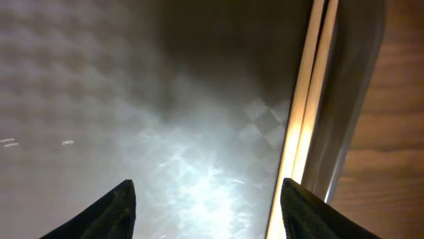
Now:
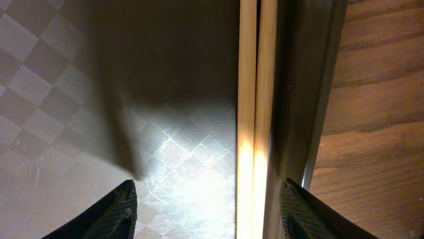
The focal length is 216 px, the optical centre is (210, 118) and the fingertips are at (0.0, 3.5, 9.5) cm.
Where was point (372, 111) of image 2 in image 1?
[388, 136]
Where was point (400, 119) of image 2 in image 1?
[409, 145]
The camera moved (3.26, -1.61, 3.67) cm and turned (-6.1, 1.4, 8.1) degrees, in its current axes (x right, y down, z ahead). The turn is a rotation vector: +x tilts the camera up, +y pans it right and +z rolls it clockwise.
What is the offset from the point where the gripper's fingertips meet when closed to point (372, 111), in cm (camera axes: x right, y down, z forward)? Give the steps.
In image 1: (388, 136)
Lens distortion: small
Without the rotation = (388, 136) rotated by (6.1, -1.4, -8.1) degrees = (379, 88)
Shift in y = 88 - 111 = -23 px
Pixels from centre = 88 - 118 = -30 px
Depth = (focal length * move down - pixels from centre * move ahead) / shift = (216 * (-1.61) - (-30) * 3.67) / (-23) = (-347.76 - (-110.1)) / (-23) = -237.66 / (-23) = 10.3 cm
Right of the camera ~ 7.9 cm
Down from the camera ~ -0.3 cm
Offset = (right, down, depth) - fingertips = (7.9, -0.3, 10.3) - (0.0, 3.5, 9.5) = (7.9, -3.8, 0.8) cm
Between the fingers? no
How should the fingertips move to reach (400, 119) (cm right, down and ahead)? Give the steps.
In image 1: (409, 145)
Lens distortion: small
Without the rotation = (409, 145) rotated by (6.1, -1.4, -8.1) degrees = (399, 94)
Shift in y = 94 - 119 = -25 px
Pixels from centre = 94 - 118 = -24 px
Depth = (focal length * move down - pixels from centre * move ahead) / shift = (216 * (-1.61) - (-24) * 3.67) / (-25) = (-347.76 - (-88.08)) / (-25) = -259.68 / (-25) = 10.4 cm
Right of the camera ~ 9.3 cm
Down from the camera ~ 0.0 cm
Offset = (right, down, depth) - fingertips = (9.3, 0.0, 10.4) - (0.0, 3.5, 9.5) = (9.3, -3.5, 0.9) cm
Between the fingers? no
